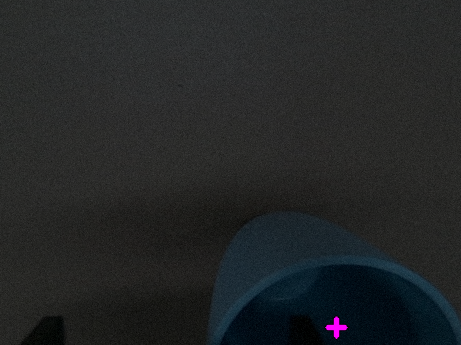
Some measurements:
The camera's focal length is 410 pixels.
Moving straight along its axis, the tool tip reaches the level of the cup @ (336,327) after 16 millimetres.
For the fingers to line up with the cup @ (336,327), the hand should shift 70 millimetres right.
